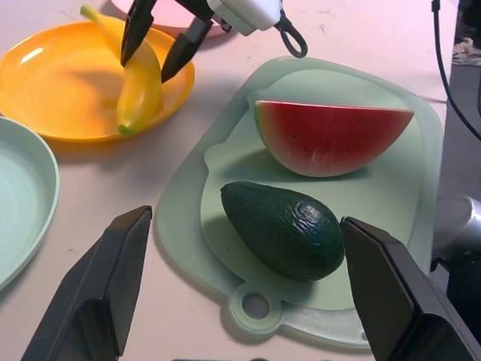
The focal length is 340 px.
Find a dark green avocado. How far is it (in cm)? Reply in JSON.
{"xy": [285, 226], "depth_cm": 21.2}
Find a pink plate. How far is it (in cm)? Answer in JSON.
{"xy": [171, 19], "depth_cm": 44.8}
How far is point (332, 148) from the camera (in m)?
0.28
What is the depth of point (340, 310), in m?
0.23
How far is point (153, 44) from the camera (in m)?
0.40
